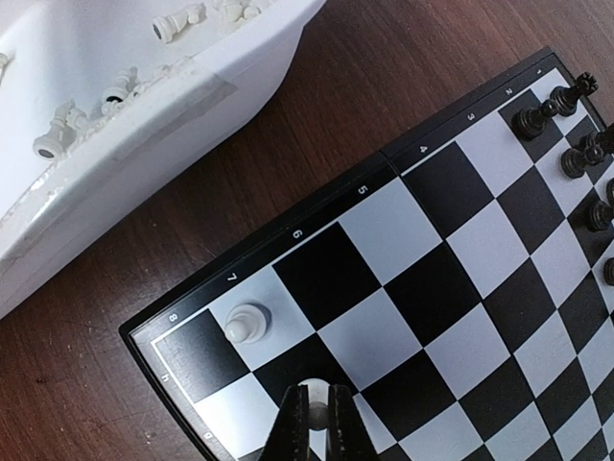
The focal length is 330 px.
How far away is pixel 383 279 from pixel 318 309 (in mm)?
28

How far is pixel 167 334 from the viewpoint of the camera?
124mm

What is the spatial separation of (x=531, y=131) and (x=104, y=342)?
24.0cm

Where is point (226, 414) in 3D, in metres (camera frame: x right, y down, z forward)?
(-0.036, 0.079, 0.119)

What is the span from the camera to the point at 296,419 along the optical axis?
2.83 inches

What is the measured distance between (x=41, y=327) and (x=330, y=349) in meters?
0.168

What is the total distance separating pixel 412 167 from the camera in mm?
131

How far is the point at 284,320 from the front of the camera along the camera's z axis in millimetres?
124

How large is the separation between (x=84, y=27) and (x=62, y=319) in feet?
0.637

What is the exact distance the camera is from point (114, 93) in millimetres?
142

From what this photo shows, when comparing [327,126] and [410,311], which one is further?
[327,126]

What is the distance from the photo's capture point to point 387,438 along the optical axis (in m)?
0.117

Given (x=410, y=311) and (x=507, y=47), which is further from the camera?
(x=507, y=47)

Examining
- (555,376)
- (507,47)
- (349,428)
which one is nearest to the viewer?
(349,428)

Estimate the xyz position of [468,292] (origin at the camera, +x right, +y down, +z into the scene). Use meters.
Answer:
(0.066, 0.027, 0.124)

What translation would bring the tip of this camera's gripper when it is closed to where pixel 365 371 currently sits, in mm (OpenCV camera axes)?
(20, 3, 29)

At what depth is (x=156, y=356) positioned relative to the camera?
123 millimetres

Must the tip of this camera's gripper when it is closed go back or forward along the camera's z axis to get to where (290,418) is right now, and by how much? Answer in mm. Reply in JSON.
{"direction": "back", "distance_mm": 20}

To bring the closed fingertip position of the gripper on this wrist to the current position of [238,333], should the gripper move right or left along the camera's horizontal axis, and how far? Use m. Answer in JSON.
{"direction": "left", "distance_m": 0.030}

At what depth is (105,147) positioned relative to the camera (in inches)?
2.60

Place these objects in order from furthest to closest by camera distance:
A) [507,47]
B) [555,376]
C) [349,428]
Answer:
[507,47], [555,376], [349,428]

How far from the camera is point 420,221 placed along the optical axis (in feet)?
0.421

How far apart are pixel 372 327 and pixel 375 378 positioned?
2.2 cm

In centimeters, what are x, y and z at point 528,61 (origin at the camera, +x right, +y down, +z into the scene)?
(12.1, -9.3, 13.8)

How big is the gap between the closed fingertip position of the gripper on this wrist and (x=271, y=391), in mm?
36
